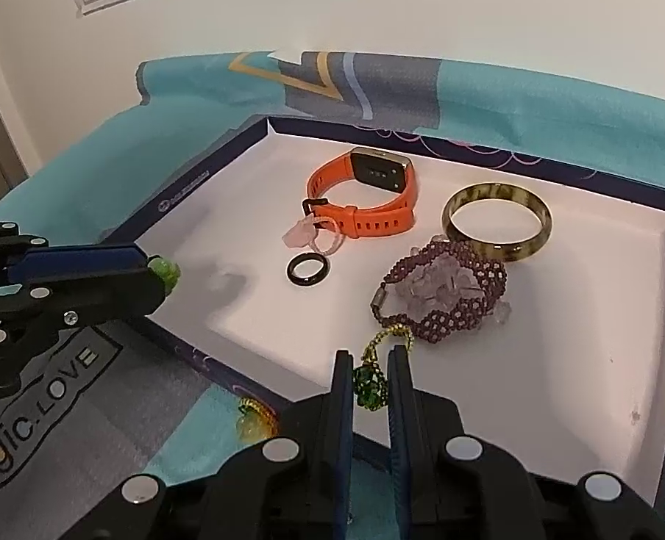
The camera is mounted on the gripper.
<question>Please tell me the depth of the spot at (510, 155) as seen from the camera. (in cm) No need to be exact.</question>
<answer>Roughly 24 centimetres.</answer>
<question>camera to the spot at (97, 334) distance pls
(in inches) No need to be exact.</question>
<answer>I'd estimate 9 inches.</answer>
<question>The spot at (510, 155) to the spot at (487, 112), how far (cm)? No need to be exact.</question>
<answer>My estimate is 10 centimetres.</answer>
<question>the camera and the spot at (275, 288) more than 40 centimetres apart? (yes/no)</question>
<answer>No.</answer>
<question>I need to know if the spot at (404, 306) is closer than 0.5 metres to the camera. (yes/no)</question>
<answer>Yes.</answer>
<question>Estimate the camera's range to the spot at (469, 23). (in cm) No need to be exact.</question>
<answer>Roughly 30 centimetres from the viewpoint.</answer>
